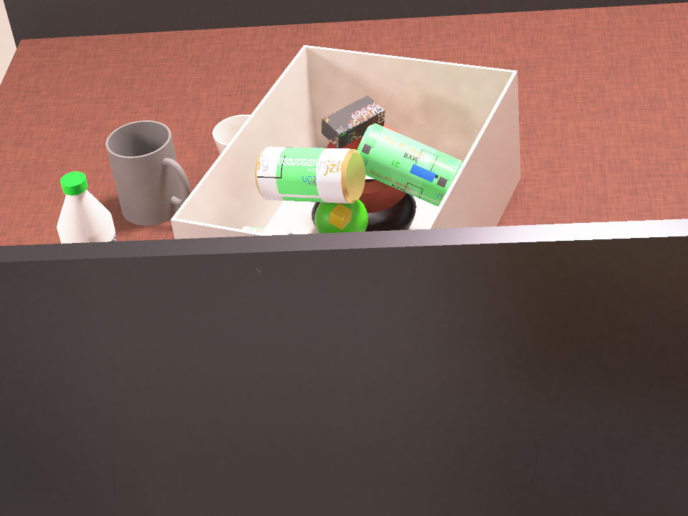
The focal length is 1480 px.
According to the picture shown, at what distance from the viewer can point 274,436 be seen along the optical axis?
48.05 inches

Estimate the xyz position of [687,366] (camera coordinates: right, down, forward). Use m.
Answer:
(0.266, 0.084, 1.141)

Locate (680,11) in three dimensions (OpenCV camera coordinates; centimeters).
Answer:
(52.4, -38.4, 229.9)

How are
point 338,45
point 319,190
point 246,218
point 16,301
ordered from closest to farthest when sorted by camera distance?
point 16,301
point 319,190
point 246,218
point 338,45

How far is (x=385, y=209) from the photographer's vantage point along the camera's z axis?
1955 mm

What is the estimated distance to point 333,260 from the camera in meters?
1.097

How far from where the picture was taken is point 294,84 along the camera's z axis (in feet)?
6.506

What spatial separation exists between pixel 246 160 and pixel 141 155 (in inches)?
8.60

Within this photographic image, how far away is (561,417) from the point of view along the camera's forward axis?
1185mm

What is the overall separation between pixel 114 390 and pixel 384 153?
0.713 metres

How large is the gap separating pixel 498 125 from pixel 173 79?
0.647 m

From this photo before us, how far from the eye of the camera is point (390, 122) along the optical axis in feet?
6.638

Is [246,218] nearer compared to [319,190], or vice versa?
[319,190]

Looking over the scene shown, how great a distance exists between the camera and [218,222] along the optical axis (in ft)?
6.015

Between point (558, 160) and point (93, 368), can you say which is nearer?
point (93, 368)

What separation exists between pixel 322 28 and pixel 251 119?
541 mm

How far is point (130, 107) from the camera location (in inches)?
88.33
